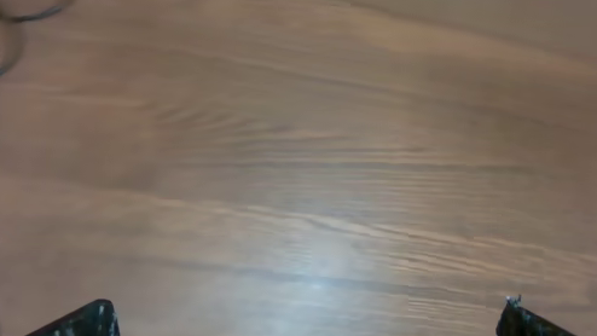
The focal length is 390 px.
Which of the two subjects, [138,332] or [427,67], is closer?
[138,332]

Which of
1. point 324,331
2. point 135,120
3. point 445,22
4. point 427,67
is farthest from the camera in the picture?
point 445,22

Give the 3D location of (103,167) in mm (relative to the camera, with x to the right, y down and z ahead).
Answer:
(-223, 0, 457)

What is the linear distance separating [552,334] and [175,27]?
58.8 cm

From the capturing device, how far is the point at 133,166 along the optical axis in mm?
463

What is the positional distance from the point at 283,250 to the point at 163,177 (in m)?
0.164

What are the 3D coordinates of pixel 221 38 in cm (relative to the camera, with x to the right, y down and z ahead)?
(-10.9, -18.5, 57.2)

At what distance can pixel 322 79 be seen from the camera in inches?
22.48

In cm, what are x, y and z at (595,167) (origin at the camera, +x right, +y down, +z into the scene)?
(46.3, -0.1, 59.1)

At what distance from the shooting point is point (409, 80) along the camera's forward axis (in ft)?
1.972

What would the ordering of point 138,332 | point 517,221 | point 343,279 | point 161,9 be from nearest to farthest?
1. point 138,332
2. point 343,279
3. point 517,221
4. point 161,9

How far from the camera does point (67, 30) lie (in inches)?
20.92

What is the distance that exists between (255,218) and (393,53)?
13.77 inches

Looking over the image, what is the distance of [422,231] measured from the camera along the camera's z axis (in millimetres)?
490

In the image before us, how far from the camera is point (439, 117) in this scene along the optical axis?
579 millimetres

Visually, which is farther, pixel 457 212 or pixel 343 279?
pixel 457 212

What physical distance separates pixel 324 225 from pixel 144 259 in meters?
0.204

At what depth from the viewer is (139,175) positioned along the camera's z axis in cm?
45.9

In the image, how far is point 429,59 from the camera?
24.78 inches

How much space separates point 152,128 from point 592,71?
29.51 inches

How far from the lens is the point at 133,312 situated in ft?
1.290

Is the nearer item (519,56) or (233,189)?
(233,189)

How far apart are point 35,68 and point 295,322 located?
439 millimetres
